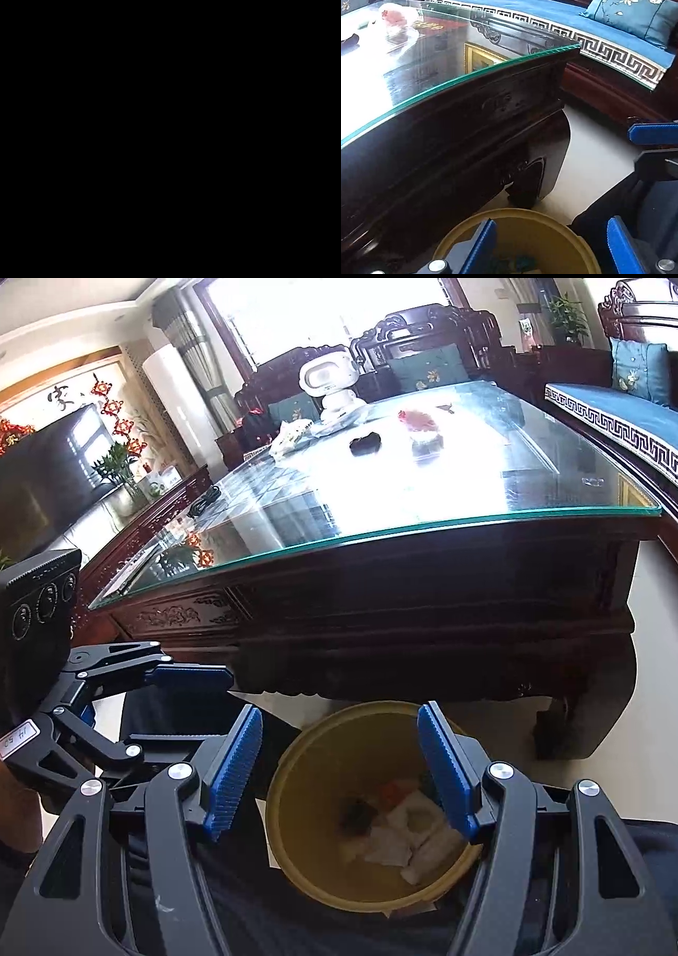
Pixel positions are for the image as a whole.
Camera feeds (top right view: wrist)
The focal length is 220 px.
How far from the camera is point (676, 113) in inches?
23.43

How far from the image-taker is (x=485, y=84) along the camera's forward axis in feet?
0.881

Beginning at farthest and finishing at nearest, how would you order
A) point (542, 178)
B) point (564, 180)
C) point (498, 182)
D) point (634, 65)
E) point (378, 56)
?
point (564, 180) → point (634, 65) → point (542, 178) → point (498, 182) → point (378, 56)

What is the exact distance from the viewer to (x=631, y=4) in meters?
0.866

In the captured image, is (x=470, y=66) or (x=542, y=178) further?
(x=542, y=178)

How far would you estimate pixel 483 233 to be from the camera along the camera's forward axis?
0.325 ft

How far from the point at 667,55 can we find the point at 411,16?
946 millimetres

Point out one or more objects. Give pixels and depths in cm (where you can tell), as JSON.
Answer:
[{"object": "blue-cushioned wooden sofa", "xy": [588, 17]}, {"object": "yellow trash bin", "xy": [581, 272], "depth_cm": 33.1}]

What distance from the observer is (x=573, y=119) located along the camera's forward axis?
3.404 ft

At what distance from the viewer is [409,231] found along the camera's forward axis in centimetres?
28.6

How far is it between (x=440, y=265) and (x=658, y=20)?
1.192m

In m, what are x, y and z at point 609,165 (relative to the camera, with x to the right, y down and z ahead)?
(0.404, 0.113, 0.838)

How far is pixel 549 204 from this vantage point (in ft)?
2.281

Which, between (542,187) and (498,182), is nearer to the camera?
(498,182)

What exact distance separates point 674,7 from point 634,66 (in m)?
0.568

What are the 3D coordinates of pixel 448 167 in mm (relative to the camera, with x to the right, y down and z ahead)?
(-85, 41, 302)

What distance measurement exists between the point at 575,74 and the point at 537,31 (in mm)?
502

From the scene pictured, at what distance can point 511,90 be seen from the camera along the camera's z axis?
313 millimetres
